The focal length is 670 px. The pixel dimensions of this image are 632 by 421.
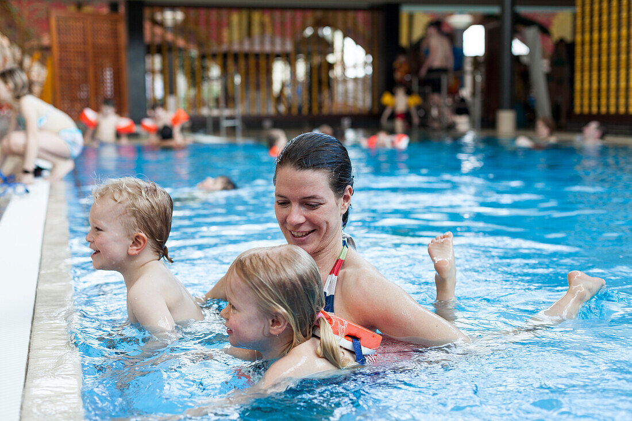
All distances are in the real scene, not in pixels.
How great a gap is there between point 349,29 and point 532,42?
227 inches

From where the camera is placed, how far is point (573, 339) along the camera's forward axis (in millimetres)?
2525

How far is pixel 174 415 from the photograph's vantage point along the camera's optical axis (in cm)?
186

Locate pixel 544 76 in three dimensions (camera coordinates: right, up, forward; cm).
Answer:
(570, 336, 1670)

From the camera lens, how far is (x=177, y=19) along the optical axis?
59.5 ft

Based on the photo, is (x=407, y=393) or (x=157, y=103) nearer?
(x=407, y=393)

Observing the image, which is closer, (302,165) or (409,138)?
(302,165)

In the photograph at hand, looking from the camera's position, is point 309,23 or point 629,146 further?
point 309,23

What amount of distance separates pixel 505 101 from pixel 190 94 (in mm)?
8988

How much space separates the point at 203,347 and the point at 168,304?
8.6 inches

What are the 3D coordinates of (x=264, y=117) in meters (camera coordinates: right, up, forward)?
(-1.52, 2.76, 19.83)

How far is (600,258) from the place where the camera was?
3885 millimetres

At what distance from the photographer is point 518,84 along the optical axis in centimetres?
1859

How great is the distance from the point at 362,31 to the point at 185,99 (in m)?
5.67

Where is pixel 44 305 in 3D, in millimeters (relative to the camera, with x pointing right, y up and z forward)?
(-1125, -395, 2771)

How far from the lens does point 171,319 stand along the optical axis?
250 cm

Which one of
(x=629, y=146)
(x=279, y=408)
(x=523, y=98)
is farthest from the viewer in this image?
(x=523, y=98)

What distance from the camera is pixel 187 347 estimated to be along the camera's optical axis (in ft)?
8.11

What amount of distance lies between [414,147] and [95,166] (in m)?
5.78

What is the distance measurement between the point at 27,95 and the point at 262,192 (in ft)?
8.13

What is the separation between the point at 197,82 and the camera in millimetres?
19172

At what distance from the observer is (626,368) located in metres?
2.20

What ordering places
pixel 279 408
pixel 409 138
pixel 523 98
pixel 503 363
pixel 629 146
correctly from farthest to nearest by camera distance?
pixel 523 98, pixel 409 138, pixel 629 146, pixel 503 363, pixel 279 408
